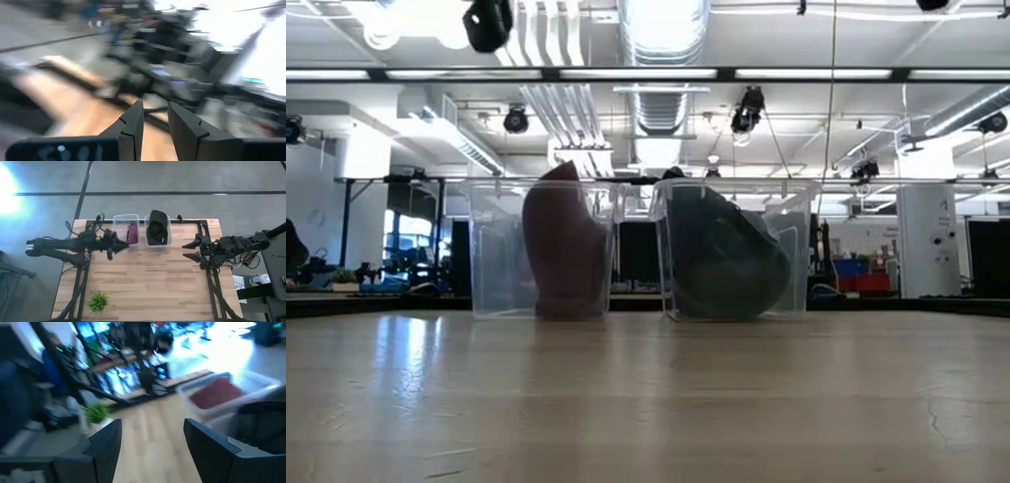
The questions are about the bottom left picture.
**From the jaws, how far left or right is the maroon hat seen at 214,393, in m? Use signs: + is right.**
0.201

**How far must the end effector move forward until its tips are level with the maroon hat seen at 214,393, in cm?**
31.0

